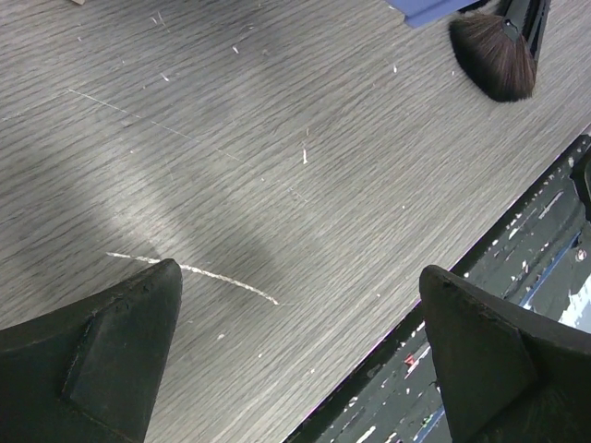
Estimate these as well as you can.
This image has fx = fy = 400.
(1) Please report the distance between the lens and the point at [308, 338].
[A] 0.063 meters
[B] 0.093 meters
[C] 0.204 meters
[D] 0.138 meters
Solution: [C]
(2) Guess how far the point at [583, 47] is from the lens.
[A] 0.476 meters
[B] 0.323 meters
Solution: [B]
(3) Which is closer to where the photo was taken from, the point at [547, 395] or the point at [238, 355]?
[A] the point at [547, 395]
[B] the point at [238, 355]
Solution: [A]
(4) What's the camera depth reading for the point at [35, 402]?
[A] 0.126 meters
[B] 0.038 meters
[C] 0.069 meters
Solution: [C]
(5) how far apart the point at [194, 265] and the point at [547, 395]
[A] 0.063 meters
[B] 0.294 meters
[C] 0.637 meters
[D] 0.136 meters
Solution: [D]
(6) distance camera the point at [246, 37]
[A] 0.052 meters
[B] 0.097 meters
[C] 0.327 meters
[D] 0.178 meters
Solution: [D]
